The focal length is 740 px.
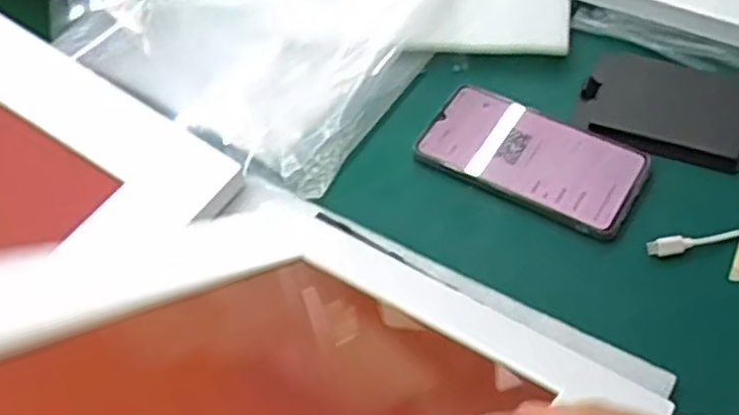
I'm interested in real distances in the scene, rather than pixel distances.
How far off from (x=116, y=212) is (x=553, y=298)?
0.27 metres

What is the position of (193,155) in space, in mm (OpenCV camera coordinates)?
(-112, -33, 505)

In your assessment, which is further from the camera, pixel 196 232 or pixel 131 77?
pixel 131 77

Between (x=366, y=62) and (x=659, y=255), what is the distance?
246mm

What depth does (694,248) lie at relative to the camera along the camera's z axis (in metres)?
0.43

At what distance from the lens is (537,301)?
1.499 feet

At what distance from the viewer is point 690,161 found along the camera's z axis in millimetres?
469

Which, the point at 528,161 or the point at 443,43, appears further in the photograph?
the point at 443,43

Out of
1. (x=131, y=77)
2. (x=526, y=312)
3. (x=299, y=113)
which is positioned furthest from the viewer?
(x=131, y=77)

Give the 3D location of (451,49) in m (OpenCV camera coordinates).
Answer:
(0.062, -0.116, 0.546)

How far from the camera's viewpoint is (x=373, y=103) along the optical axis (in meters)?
0.53

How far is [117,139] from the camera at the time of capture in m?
0.51

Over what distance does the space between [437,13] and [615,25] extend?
138 millimetres

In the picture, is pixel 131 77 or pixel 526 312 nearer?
pixel 526 312

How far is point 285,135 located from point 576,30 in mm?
229

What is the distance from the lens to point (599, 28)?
54.6 centimetres

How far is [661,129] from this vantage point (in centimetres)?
48.8

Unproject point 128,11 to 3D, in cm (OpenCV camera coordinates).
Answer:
(-18.0, -14.9, 60.4)

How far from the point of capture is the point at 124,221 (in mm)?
474

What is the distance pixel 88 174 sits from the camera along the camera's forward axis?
1.646 feet

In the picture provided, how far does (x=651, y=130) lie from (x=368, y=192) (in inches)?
7.87

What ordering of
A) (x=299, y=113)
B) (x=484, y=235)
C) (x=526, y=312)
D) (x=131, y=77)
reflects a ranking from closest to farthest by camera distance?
(x=526, y=312) → (x=484, y=235) → (x=299, y=113) → (x=131, y=77)
